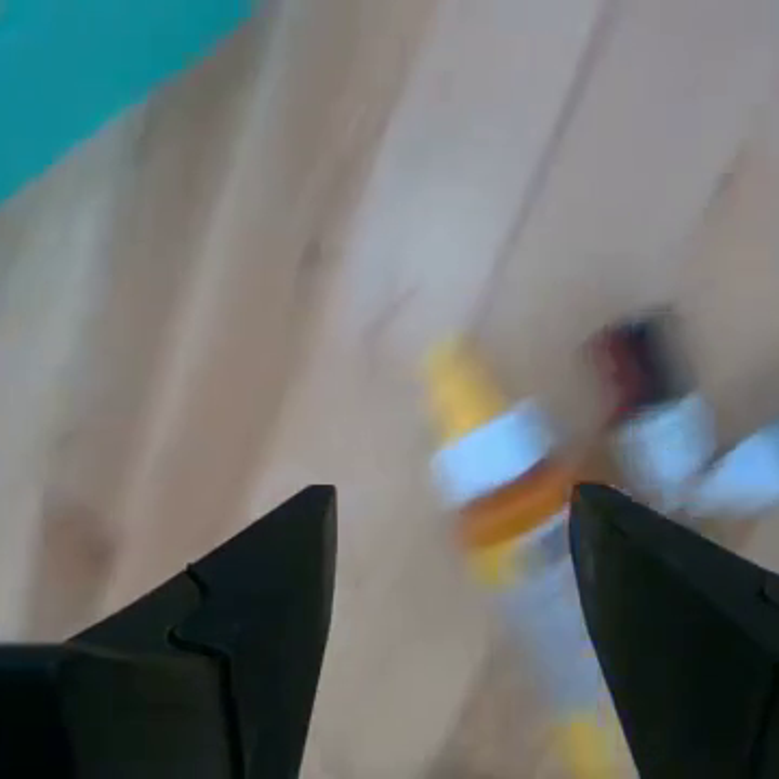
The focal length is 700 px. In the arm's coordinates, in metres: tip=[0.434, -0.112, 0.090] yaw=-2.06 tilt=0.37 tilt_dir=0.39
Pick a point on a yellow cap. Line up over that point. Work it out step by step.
Yellow cap: at (468, 401)
Where the gripper would land: (514, 444)
Gap right in the picture ≈ -0.012 m
Gap up in the picture ≈ 0.010 m
Picture right, in the arm's axes = (cos(yaw), sin(yaw)) = (cos(-2.06), sin(-2.06)) = (-0.470, -0.883)
Picture up, in the arm's axes = (-sin(yaw), cos(yaw)) = (0.883, -0.470)
Move = gap right * picture right + gap up * picture up = -0.012 * (-0.470, -0.883) + 0.010 * (0.883, -0.470) = (0.014, 0.006) m
Goal = tip + move = (0.434, -0.112) + (0.014, 0.006) = (0.448, -0.106) m
Length of the move = sqrt(0.014^2 + 0.006^2) = 0.015 m
Lined up already (within 0.02 m)? 0.015 < 0.02, so yes
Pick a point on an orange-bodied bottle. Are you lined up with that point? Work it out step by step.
Orange-bodied bottle: at (503, 477)
Where the gripper would land: (514, 444)
Gap right in the picture ≈ -0.002 m
Gap up in the picture ≈ -0.008 m
Picture right, in the arm's axes = (cos(yaw), sin(yaw)) = (cos(-2.06), sin(-2.06)) = (-0.470, -0.883)
Picture up, in the arm's axes = (-sin(yaw), cos(yaw)) = (0.883, -0.470)
Move = gap right * picture right + gap up * picture up = -0.002 * (-0.470, -0.883) + (-0.008) * (0.883, -0.470) = (-0.006, 0.006) m
Goal = tip + move = (0.434, -0.112) + (-0.006, 0.006) = (0.428, -0.106) m
Length of the move = sqrt((-0.006)^2 + 0.006^2) = 0.008 m
Lined up (within 0.02 m)? 0.008 < 0.02, so yes
